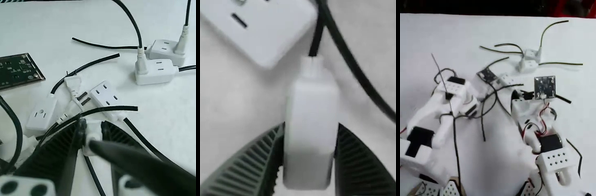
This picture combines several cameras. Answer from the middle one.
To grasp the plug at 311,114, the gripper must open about 2.1 centimetres.
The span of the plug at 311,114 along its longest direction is 5.6 centimetres.
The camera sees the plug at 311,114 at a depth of 9.2 centimetres.
